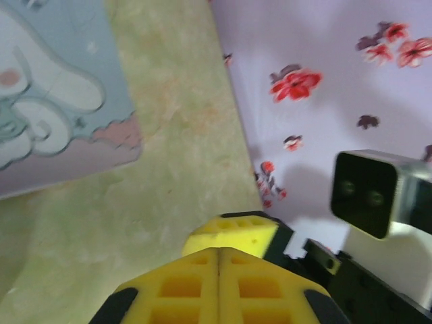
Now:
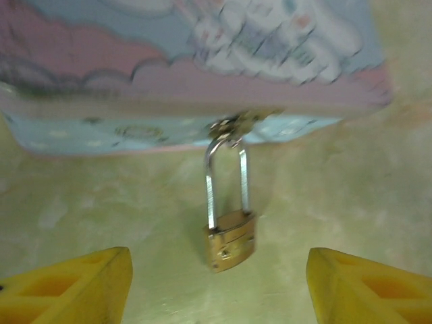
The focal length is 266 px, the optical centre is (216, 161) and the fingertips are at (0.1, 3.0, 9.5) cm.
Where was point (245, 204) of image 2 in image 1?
out of view
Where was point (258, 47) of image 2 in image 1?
out of view
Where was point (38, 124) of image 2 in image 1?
out of view
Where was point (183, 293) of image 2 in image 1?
out of view
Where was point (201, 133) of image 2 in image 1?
out of view
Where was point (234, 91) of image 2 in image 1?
out of view
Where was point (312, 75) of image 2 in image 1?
[23, 151]
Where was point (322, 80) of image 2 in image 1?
[43, 153]
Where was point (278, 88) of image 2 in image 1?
out of view
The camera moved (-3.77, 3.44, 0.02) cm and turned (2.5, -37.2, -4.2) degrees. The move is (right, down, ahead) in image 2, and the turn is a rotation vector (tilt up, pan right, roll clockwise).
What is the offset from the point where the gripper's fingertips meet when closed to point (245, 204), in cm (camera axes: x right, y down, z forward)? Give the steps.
In image 1: out of view, so can't triangulate
Depth by eye: about 14.8 cm
Right of the camera = (x - centre x) * depth / focal length = (245 - 216) * 14.8 / 266 = 1.6 cm
Down from the camera = (y - centre y) * depth / focal length = (204 - 161) * 14.8 / 266 = 2.4 cm
From the fingertips = (right, down, depth) - fingertips = (1.6, 2.4, 14.8) - (0.1, 3.0, 9.5) = (1.5, -0.6, 5.3) cm
Between the fingers? no
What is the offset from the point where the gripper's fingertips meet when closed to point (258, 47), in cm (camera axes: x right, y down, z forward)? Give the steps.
In image 1: out of view, so can't triangulate
Depth by eye: about 9.6 cm
Right of the camera = (x - centre x) * depth / focal length = (258 - 216) * 9.6 / 266 = 1.5 cm
Down from the camera = (y - centre y) * depth / focal length = (47 - 161) * 9.6 / 266 = -4.1 cm
From the fingertips = (right, down, depth) - fingertips = (1.5, -4.1, 9.6) - (0.1, 3.0, 9.5) = (1.4, -7.1, 0.1) cm
Between the fingers? no
